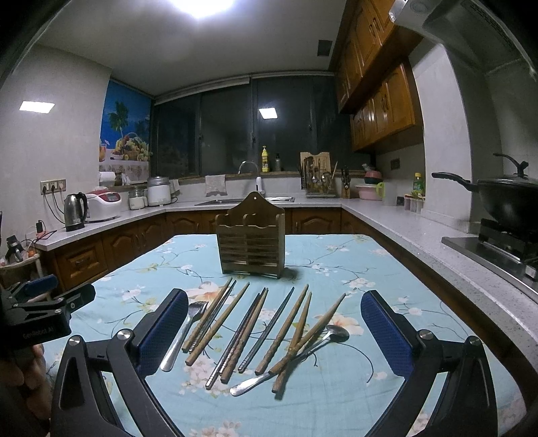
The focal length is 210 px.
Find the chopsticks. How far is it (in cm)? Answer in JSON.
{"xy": [237, 332], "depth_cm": 27.3}
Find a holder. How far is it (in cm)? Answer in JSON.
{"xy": [251, 240], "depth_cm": 44.9}
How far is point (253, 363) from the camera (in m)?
0.213
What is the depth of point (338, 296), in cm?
35.6
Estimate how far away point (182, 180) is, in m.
2.122
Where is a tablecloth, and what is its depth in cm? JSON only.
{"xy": [336, 397], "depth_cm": 15.5}
